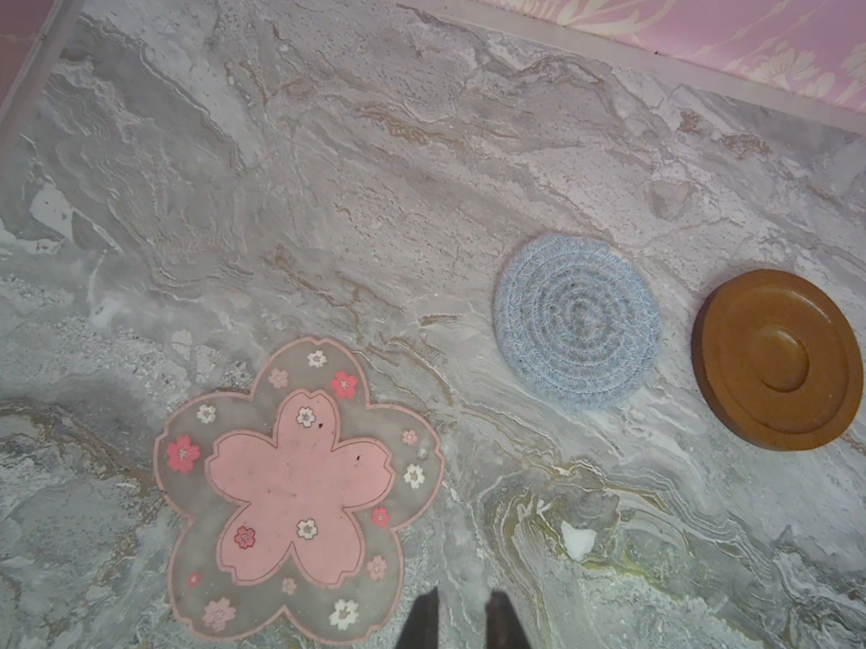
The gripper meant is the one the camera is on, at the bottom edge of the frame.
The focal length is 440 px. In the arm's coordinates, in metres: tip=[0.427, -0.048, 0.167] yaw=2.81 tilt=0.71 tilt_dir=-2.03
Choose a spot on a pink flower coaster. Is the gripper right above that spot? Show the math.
Pink flower coaster: at (293, 471)
Going straight down, the gripper lands at: (428, 532)
Gap right in the picture ≈ -0.074 m
Gap up in the picture ≈ 0.032 m
Picture right, in the arm's axes = (cos(yaw), sin(yaw)) = (cos(2.81), sin(2.81)) = (-0.946, 0.326)
Picture up, in the arm's axes = (-sin(yaw), cos(yaw)) = (-0.326, -0.946)
Move = gap right × picture right + gap up × picture up = -0.074 × (-0.946, 0.326) + 0.032 × (-0.326, -0.946) = (0.060, -0.054) m
Goal = tip + move = (0.427, -0.048) + (0.060, -0.054) = (0.487, -0.102) m
Length of the move = √(0.060² + (-0.054)²) = 0.081 m
Lined up (within 0.02 m)? 0.081 ≥ 0.02, so no
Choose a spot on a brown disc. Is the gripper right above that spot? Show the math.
Brown disc: at (776, 355)
Going straight down, the gripper lands at: (428, 532)
Gap right in the picture ≈ 0.222 m
Gap up in the picture ≈ 0.098 m
Picture right, in the arm's axes = (cos(yaw), sin(yaw)) = (cos(2.81), sin(2.81)) = (-0.946, 0.326)
Picture up, in the arm's axes = (-sin(yaw), cos(yaw)) = (-0.326, -0.946)
Move = gap right × picture right + gap up × picture up = 0.222 × (-0.946, 0.326) + 0.098 × (-0.326, -0.946) = (-0.242, -0.020) m
Goal = tip + move = (0.427, -0.048) + (-0.242, -0.020) = (0.185, -0.068) m
Length of the move = √((-0.242)² + (-0.020)²) = 0.243 m
Lined up (within 0.02 m)? 0.243 ≥ 0.02, so no
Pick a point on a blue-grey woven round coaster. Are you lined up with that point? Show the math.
Blue-grey woven round coaster: at (574, 301)
Going straight down, the gripper lands at: (428, 532)
Gap right in the picture ≈ 0.090 m
Gap up in the picture ≈ 0.127 m
Picture right, in the arm's axes = (cos(yaw), sin(yaw)) = (cos(2.81), sin(2.81)) = (-0.946, 0.326)
Picture up, in the arm's axes = (-sin(yaw), cos(yaw)) = (-0.326, -0.946)
Move = gap right × picture right + gap up × picture up = 0.090 × (-0.946, 0.326) + 0.127 × (-0.326, -0.946) = (-0.127, -0.091) m
Goal = tip + move = (0.427, -0.048) + (-0.127, -0.091) = (0.300, -0.139) m
Length of the move = √((-0.127)² + (-0.091)²) = 0.156 m
Lined up (within 0.02 m)? 0.156 ≥ 0.02, so no
